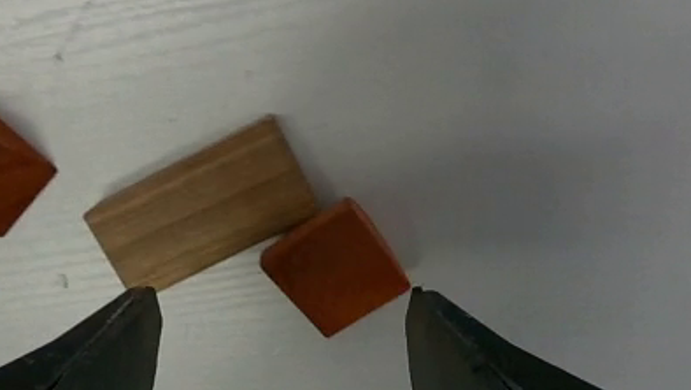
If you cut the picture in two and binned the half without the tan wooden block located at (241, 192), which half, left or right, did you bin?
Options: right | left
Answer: right
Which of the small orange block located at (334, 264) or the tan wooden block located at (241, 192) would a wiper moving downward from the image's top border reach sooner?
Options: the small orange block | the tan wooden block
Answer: the tan wooden block
